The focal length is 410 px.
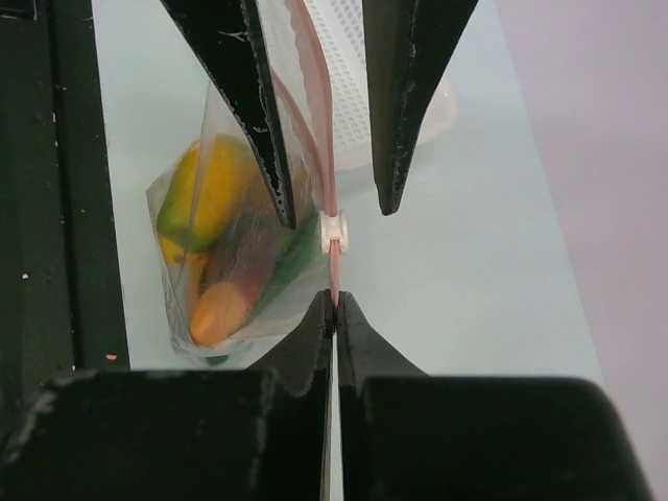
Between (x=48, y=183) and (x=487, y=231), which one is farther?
(x=487, y=231)

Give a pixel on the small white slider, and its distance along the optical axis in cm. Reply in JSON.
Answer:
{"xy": [334, 232], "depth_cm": 14.6}

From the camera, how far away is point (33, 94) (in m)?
0.389

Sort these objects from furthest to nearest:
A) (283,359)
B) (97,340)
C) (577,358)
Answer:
(577,358)
(97,340)
(283,359)

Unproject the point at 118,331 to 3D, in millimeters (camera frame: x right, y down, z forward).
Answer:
(-209, 74, 385)

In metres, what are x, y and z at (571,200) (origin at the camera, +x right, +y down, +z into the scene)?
(0.398, -0.089, 0.693)

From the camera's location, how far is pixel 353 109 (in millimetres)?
560

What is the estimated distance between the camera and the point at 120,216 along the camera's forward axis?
1.321 feet

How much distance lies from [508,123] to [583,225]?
0.216 metres

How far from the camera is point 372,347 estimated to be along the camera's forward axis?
9.4 centimetres

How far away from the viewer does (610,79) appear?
621mm

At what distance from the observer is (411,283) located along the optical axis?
1.793 feet

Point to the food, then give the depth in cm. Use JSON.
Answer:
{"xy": [214, 245], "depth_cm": 30.9}

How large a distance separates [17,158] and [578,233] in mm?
773

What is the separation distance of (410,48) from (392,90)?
1.2cm

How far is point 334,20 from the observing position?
0.578 m

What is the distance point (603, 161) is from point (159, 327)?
2.230 feet

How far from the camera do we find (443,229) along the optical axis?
1.947 feet

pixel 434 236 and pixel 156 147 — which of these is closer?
pixel 156 147
